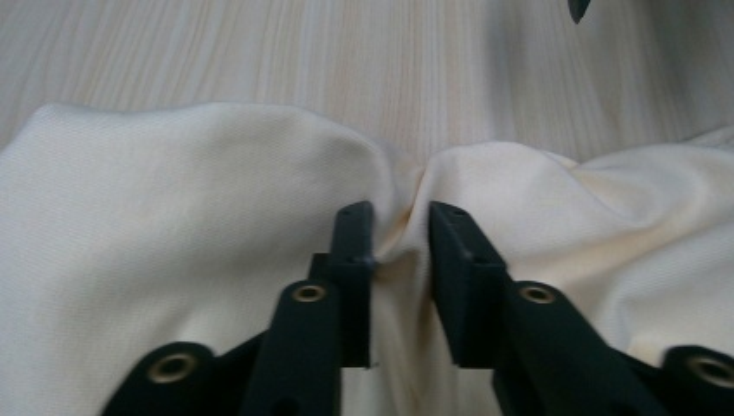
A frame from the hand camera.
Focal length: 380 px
(1) Work out which of the point at (708, 136) and the point at (478, 210) is closer to the camera.
Solution: point at (478, 210)
(2) What's the distance to the point at (710, 59) from the camera position, in centimetres? Digits only.
Solution: 15.5
(3) Would the point at (215, 208) be more than 4.9 centimeters from the camera in this shot? True or false?
Solution: True
(4) Is the cloth at (173, 215) more than 20 centimeters from where the picture was taken? True or false?
Solution: False
(5) Which is farther from the spot the photo was taken from, the point at (359, 330) or the point at (51, 299)?
Solution: point at (51, 299)
(6) What's the camera's distance to the point at (187, 217), in centimetres? Digits only.
Solution: 9.8
(7) Quick check: how far is the point at (187, 217) from the cloth at (173, 215), in centimetres? Digits only.
Solution: 0.4
